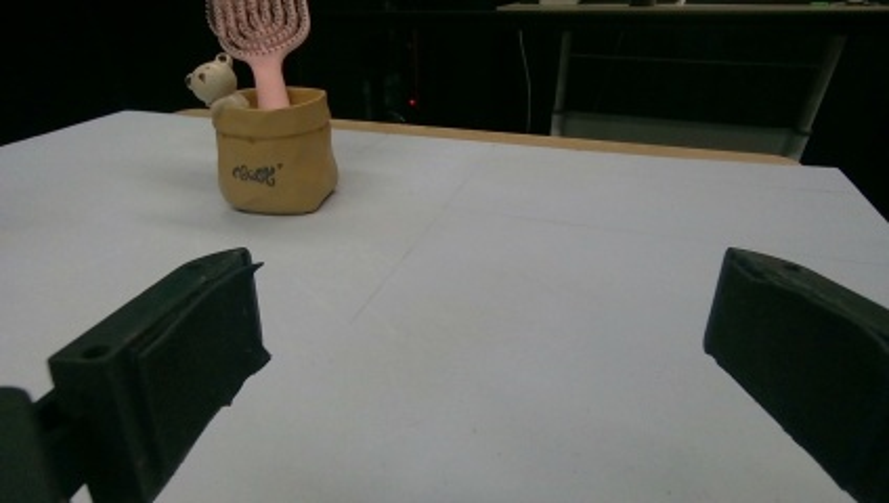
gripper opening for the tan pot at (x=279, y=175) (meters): 0.076
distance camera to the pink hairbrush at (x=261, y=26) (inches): 13.3
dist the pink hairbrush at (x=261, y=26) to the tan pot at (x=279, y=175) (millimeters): 125
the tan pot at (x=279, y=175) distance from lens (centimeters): 30.6
